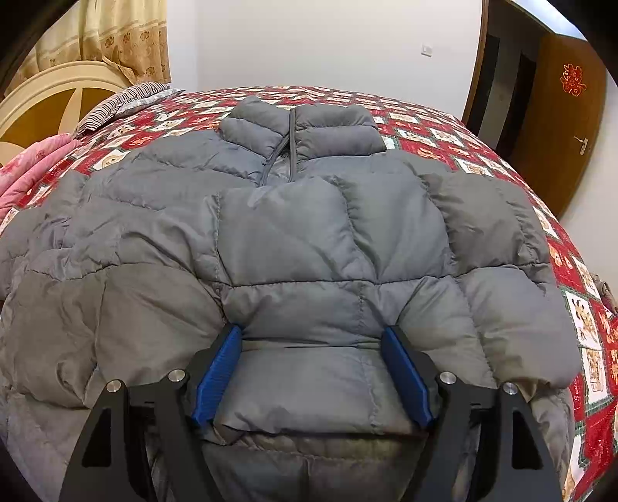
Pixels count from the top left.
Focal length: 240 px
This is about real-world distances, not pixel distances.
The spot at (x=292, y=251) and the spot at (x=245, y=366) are fifty-seven millimetres apart.
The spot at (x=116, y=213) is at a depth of one hundred thirty-seven millimetres.
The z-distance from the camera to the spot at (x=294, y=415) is seventy-two millimetres.
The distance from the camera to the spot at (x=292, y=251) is one hundred twelve millimetres.
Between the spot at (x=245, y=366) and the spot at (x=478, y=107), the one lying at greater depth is the spot at (x=478, y=107).
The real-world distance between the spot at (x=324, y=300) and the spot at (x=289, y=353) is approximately twenty-eight millimetres.
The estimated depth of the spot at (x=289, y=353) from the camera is ninety-eight millimetres.
